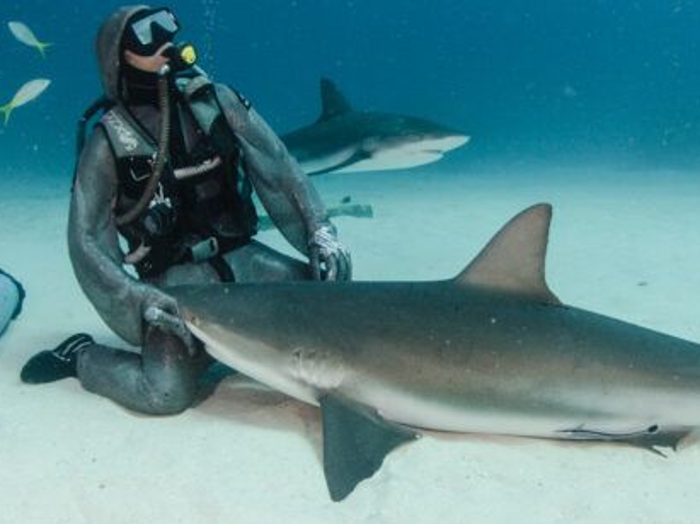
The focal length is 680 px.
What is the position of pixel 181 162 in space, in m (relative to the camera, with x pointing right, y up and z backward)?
(-1.01, 0.62, -4.39)

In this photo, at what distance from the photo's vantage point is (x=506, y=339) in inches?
121

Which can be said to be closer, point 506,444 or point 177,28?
point 506,444

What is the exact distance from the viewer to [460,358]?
3.07 metres

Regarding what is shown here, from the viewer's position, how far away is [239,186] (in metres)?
4.73

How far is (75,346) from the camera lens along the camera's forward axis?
15.4ft

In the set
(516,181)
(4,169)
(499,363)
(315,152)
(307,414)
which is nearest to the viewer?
(499,363)

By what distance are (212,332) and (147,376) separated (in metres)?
0.77

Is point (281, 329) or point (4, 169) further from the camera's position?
point (4, 169)

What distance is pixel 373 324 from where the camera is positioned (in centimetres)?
323

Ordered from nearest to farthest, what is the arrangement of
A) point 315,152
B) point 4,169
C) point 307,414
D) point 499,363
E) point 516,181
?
1. point 499,363
2. point 307,414
3. point 315,152
4. point 516,181
5. point 4,169

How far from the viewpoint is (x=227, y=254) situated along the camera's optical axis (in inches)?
189

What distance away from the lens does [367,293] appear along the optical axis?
3411 millimetres

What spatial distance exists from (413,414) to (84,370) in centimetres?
214

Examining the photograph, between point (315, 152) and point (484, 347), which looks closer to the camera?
point (484, 347)

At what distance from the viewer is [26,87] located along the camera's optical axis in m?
7.42

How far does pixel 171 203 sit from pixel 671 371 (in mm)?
3104

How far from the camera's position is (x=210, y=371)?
179 inches

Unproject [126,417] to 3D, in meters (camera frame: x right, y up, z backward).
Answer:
(-1.19, -0.85, -4.03)

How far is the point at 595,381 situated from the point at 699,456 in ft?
2.87

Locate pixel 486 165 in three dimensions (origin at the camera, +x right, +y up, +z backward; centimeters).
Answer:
(579, 409, -2826)

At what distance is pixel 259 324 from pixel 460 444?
1157mm

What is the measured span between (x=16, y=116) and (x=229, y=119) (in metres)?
77.3
